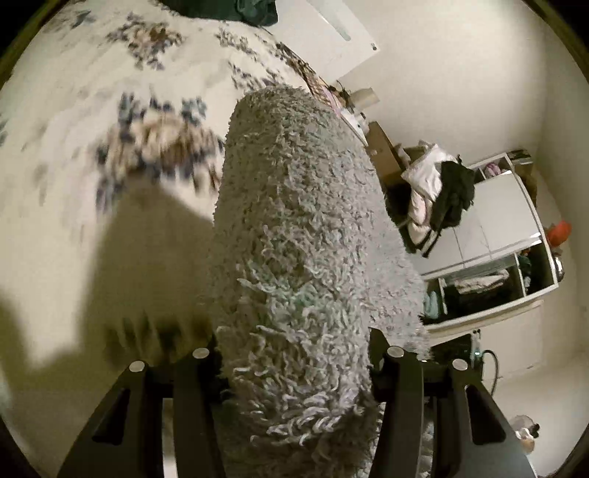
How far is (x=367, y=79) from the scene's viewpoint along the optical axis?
117.3 centimetres

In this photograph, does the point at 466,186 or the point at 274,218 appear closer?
the point at 274,218

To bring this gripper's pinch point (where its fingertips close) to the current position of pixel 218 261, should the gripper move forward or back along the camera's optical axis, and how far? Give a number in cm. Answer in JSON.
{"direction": "back", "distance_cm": 4.0}

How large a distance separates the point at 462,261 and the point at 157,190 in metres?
2.489

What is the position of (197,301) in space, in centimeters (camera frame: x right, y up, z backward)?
(-10.1, -5.4, -21.3)

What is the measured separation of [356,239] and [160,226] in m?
0.200

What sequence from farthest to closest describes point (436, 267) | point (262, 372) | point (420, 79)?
point (436, 267) > point (420, 79) > point (262, 372)

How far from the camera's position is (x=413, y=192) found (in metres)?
1.434

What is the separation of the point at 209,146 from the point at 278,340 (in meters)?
0.303

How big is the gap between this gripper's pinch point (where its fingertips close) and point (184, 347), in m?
0.133

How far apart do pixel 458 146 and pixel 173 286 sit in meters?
2.578

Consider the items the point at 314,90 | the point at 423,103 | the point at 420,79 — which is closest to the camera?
the point at 314,90

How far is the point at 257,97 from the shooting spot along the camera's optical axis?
14.0cm

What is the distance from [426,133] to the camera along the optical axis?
1.613m

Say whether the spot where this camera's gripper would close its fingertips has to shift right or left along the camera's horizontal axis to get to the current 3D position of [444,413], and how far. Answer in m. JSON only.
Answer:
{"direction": "right", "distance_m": 0.048}

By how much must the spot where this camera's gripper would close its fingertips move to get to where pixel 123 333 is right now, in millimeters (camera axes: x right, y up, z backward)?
(-149, -38, -12)

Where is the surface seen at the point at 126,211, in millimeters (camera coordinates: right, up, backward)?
(-168, 37, -175)

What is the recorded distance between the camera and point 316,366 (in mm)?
62

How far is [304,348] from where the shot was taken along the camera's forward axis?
0.064m

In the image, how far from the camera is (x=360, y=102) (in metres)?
1.313

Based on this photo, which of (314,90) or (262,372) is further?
(314,90)

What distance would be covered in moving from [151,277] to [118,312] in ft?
0.162

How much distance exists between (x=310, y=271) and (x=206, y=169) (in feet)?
0.837

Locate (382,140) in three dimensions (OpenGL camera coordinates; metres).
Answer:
(0.653, 0.821, -1.468)

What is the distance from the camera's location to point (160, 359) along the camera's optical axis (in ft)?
0.526

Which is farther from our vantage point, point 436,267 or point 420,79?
point 436,267

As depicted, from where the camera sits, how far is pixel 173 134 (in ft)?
0.783
